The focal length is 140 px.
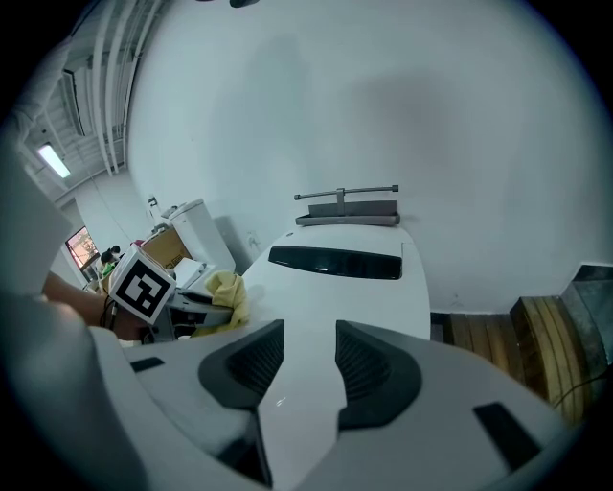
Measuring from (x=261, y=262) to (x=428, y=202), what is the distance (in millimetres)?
490

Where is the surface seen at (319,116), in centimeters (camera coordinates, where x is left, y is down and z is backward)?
(-3.4, -37.3, -32.9)

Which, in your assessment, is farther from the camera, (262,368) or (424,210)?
(424,210)

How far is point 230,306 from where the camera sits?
0.238 metres

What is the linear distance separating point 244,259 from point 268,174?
614mm

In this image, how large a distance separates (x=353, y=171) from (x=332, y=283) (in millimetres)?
323

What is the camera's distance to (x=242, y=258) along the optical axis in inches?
36.60

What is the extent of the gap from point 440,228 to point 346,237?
30.9cm

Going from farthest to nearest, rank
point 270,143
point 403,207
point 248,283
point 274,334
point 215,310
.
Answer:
point 270,143
point 403,207
point 248,283
point 215,310
point 274,334

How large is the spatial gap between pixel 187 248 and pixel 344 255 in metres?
1.020

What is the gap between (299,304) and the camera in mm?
245

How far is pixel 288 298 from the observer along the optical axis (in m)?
0.261

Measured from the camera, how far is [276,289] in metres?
0.289

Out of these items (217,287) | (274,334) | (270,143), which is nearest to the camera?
(274,334)

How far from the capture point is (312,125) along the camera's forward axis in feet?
1.150

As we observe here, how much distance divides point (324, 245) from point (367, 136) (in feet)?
1.022

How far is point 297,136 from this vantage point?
389mm

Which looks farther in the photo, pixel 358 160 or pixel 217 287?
pixel 358 160

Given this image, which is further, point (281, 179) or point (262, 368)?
point (281, 179)

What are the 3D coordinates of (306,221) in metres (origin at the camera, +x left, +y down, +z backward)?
(0.001, -0.078, -0.424)

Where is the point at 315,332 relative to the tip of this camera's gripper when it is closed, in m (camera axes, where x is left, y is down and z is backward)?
(-0.019, 0.074, -0.093)

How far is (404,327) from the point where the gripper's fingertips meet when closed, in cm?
16.1

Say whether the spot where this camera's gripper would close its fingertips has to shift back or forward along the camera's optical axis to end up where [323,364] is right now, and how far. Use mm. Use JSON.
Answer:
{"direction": "forward", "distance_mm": 54}

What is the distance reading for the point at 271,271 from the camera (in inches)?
13.18

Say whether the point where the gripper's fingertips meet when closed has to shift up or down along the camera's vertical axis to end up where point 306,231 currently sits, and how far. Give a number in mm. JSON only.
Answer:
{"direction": "up", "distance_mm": 97}

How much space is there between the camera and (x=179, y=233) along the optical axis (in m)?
0.733

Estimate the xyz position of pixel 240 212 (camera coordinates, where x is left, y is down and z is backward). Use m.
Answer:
(0.339, -0.179, -0.691)
